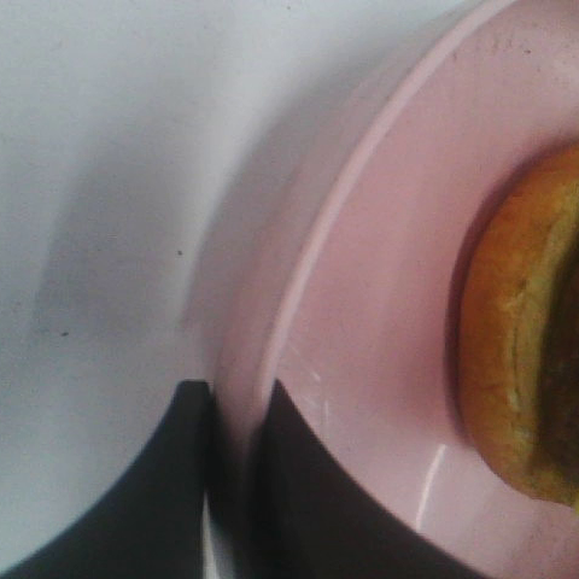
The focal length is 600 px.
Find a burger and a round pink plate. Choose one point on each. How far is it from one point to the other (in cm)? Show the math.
Burger: at (537, 338), depth: about 14.5 cm
Round pink plate: at (356, 362), depth: about 14.4 cm
Offset across the image: about 4.3 cm
Depth offset = 14.5 - 14.4 = 0.1 cm
Total distance = sqrt(offset across the image^2 + depth offset^2) = sqrt(4.3^2 + 0.1^2) = 4.3 cm
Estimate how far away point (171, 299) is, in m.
0.153
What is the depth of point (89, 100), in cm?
13.8
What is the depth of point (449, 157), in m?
0.144
